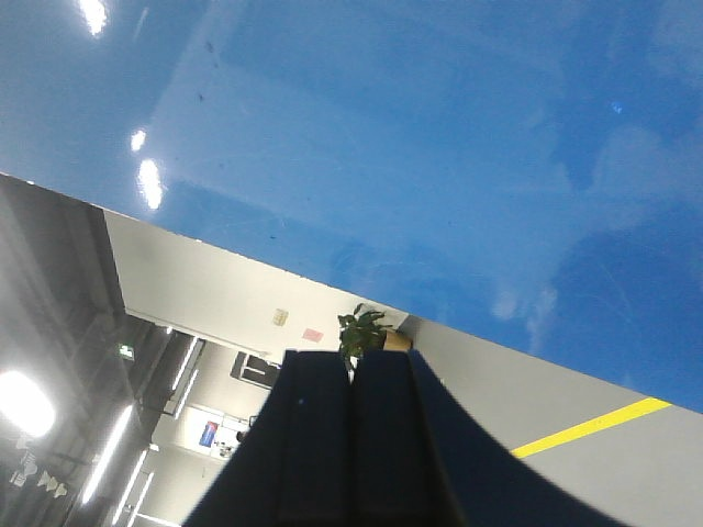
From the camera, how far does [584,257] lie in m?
0.263

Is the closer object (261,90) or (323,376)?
(323,376)

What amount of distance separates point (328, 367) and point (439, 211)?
0.569ft

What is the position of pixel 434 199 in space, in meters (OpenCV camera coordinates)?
(0.041, -0.023, 0.266)

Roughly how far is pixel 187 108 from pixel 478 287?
172mm

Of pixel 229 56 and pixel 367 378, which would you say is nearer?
pixel 367 378

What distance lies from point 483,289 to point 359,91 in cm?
11.6

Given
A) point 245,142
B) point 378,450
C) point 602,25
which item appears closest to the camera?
point 378,450

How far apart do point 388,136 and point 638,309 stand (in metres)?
0.147

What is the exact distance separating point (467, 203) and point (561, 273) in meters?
0.058

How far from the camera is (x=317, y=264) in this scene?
288mm

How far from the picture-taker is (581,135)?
25.0cm

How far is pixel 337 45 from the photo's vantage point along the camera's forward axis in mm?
250

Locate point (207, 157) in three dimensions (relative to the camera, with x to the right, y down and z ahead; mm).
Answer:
(-73, -46, 278)

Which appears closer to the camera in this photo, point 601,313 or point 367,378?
point 367,378

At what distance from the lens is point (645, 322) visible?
0.266 m

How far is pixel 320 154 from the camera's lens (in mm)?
267

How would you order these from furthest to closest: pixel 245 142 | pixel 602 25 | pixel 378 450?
pixel 245 142 → pixel 602 25 → pixel 378 450

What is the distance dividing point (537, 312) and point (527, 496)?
0.218m

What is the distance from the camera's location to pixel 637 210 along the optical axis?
9.96 inches

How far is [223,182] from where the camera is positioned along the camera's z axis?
0.920 feet

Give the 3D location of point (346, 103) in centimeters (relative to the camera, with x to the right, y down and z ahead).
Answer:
(-0.2, -6.8, 25.7)

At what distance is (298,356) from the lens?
0.396 feet
